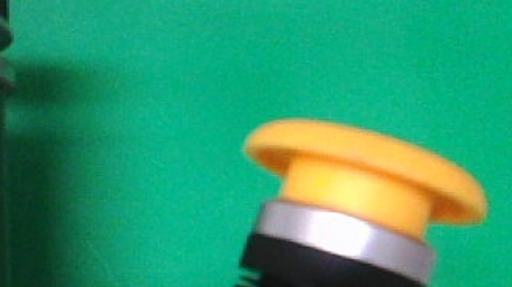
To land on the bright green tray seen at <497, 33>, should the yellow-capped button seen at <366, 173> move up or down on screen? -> Up
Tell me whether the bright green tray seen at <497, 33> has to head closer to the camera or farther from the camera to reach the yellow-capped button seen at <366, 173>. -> Closer
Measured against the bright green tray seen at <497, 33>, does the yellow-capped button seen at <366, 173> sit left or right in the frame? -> Left
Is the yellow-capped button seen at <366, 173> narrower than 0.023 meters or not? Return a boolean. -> True
